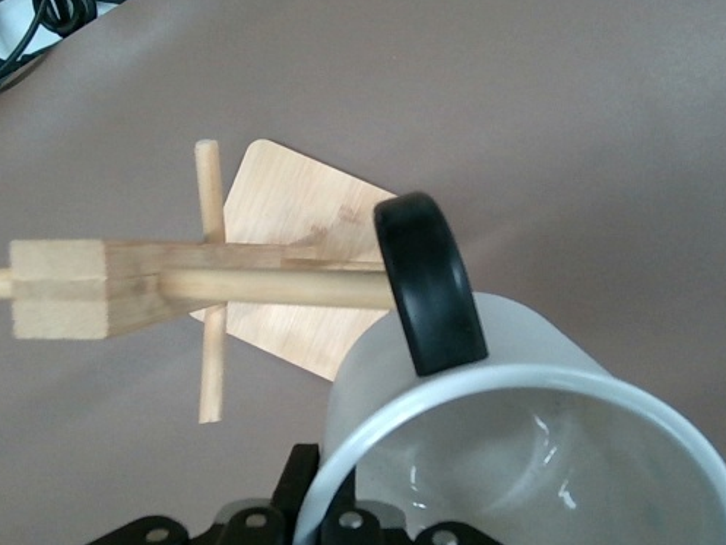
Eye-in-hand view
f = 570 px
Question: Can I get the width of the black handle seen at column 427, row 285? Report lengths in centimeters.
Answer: Somewhere near 1.5 centimetres.

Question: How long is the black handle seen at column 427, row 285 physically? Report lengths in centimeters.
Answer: Maybe 3.8 centimetres.

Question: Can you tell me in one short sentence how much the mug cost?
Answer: I can't tell what the mug cost from a photo.

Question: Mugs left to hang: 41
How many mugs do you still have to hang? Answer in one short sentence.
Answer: I have 41 mugs left to hang.

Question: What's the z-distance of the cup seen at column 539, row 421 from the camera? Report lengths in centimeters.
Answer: 19.8 centimetres, roughly.

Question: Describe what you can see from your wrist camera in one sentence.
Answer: A white mug with a black handle is close to the camera at your gripper, next to a wooden rack with pegs on a grey-brown surface, with some black cable in the top left corner.

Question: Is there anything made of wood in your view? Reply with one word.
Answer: Yes

